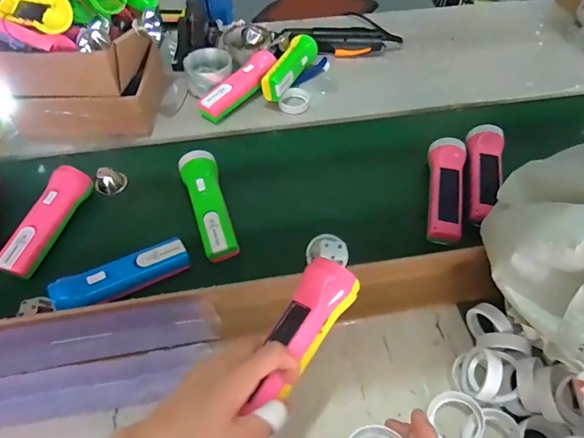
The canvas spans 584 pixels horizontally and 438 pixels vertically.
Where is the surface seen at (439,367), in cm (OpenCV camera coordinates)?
(16.5, 16.7, 45.4)

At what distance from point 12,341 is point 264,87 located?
507 millimetres

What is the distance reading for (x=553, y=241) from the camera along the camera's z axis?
0.32 m

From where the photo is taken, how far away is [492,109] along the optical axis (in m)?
0.74

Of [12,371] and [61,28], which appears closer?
[12,371]

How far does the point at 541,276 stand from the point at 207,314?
334 millimetres

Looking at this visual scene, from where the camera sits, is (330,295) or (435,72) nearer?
(330,295)

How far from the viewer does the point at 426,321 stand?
0.49 m

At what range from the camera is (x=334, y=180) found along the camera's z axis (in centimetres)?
68.2

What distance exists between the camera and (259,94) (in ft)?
2.39

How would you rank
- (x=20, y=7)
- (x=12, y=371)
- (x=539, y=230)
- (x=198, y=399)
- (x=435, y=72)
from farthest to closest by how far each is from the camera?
(x=435, y=72) → (x=20, y=7) → (x=12, y=371) → (x=539, y=230) → (x=198, y=399)

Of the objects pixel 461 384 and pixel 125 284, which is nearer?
pixel 461 384

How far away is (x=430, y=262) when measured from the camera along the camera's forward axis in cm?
50.0

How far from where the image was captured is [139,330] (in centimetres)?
43.9

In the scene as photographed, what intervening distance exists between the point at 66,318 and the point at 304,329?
0.861ft

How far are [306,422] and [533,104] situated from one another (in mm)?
690

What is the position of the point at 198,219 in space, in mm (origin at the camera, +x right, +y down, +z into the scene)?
(-123, 1, 547)

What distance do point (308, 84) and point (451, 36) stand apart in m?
0.35

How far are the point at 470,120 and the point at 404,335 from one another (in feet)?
1.43

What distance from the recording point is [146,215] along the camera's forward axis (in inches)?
28.72

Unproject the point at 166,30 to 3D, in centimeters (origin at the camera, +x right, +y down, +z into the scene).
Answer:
(-27.3, -40.7, 92.3)

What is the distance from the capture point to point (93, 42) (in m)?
0.59

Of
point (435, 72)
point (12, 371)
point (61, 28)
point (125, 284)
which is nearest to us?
point (12, 371)
